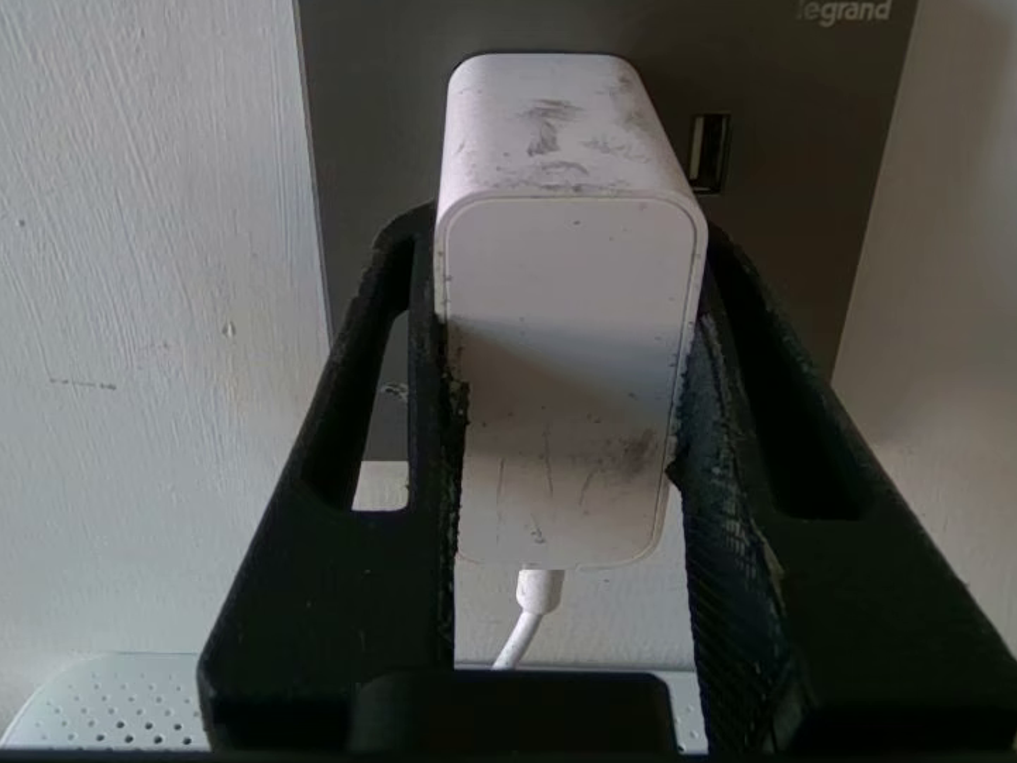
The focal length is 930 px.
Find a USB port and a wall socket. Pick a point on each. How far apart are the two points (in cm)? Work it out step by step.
USB port: pixel (708, 143), depth: about 14.2 cm
Wall socket: pixel (759, 41), depth: about 13.5 cm
Offset across the image: about 1.5 cm
Depth offset = 14.2 - 13.5 = 0.7 cm
Distance = sqrt(offset across the image^2 + depth offset^2) = sqrt(1.5^2 + 0.7^2) = 1.7 cm
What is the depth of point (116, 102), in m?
0.154
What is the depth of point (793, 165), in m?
0.144
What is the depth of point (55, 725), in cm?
20.1
